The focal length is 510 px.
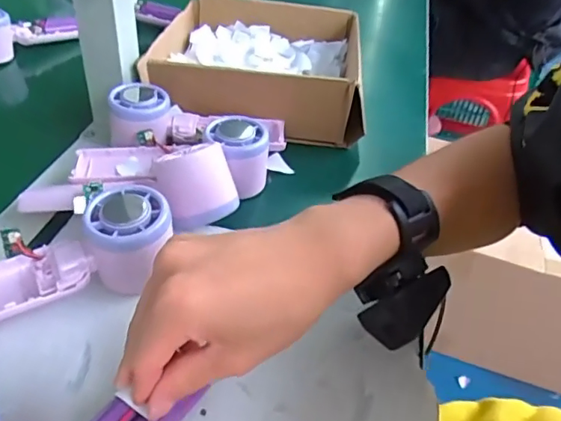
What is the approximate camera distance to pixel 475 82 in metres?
1.407

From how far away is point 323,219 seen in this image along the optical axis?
274 millimetres

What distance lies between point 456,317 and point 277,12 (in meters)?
0.817

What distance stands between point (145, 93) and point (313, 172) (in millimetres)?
179

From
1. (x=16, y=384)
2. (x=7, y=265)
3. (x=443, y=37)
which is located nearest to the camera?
(x=16, y=384)

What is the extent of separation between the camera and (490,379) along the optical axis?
1.159 metres

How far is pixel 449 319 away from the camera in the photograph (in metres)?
1.157

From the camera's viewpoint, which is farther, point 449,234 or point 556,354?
point 556,354

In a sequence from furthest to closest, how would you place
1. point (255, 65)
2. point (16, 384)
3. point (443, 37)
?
1. point (443, 37)
2. point (255, 65)
3. point (16, 384)

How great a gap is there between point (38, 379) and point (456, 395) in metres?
1.024

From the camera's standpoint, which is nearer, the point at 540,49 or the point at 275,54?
the point at 275,54

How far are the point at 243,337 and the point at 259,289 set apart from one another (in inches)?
0.93

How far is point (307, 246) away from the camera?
257 mm

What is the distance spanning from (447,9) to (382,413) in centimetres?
120.2

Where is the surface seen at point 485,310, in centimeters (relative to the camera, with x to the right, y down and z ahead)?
(44.8, 21.8, 113.0)

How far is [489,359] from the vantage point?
3.817 feet

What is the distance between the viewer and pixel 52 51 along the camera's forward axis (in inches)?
25.30

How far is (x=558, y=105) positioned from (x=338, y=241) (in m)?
0.162

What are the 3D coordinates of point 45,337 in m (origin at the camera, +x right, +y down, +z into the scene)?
(-0.147, 0.079, 0.313)

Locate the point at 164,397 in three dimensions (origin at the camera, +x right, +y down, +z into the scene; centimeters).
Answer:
(-5.8, 9.4, 25.6)

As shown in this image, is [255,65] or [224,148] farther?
[255,65]

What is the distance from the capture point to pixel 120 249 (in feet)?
1.030

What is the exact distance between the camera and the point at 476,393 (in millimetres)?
1137
